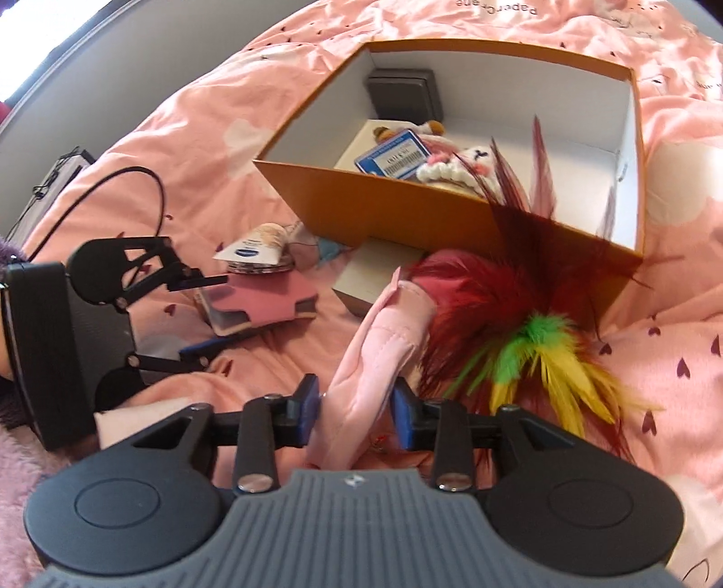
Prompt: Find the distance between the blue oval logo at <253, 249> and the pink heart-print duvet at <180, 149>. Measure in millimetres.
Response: 192

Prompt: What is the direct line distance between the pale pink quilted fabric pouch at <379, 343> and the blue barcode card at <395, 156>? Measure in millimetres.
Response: 195

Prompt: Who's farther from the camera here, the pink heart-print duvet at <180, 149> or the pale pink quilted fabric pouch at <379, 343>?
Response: pink heart-print duvet

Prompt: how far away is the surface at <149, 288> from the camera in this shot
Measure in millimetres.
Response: 208

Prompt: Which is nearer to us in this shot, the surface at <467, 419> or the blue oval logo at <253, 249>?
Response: surface at <467, 419>

